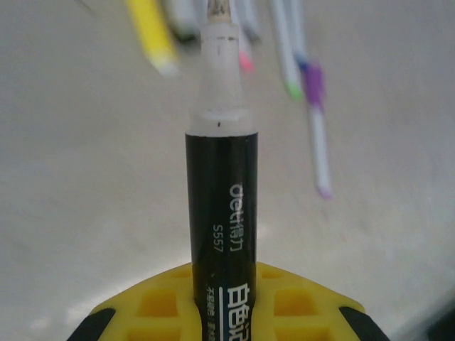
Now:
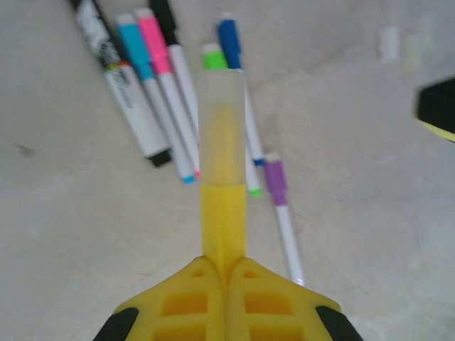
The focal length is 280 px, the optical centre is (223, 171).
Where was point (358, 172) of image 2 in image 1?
[392, 98]
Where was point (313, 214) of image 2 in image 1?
[345, 130]
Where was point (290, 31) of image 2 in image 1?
out of view
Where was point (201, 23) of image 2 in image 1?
out of view
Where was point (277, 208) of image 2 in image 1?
[313, 115]
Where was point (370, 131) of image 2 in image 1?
[409, 59]
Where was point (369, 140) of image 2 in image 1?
[406, 68]
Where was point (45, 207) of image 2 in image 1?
[102, 70]
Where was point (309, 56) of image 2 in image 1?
out of view
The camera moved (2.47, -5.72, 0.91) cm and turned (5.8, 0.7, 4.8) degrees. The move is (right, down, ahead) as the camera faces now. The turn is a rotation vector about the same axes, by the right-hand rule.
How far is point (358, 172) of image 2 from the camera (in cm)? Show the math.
Same point in image 1: (392, 98)
Lens distortion: small
Corrected for the turn = (392, 98) rotated by (-5.8, -0.7, -4.8) degrees = (378, 115)
Disparity in y = 115 − 172 = -57 px
Pixels from centre = 115 − 171 = -56 px
Depth = (focal length × move down − pixels from centre × move ahead) ÷ disparity = (280 × (-5.72) − (-56) × 0.91) ÷ (-57) = (-1601.6 − (-50.96)) ÷ (-57) = -1550.64 ÷ (-57) = 27.2 cm
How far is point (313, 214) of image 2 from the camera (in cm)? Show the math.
Same point in image 1: (345, 130)
Lens distortion: small
Corrected for the turn = (345, 130) rotated by (-5.8, -0.7, -4.8) degrees = (337, 149)
Disparity in y = 149 − 214 = -65 px
Pixels from centre = 149 − 171 = -22 px
Depth = (focal length × move down − pixels from centre × move ahead) ÷ disparity = (280 × (-5.72) − (-22) × 0.91) ÷ (-65) = (-1601.6 − (-20.02)) ÷ (-65) = -1581.58 ÷ (-65) = 24.3 cm
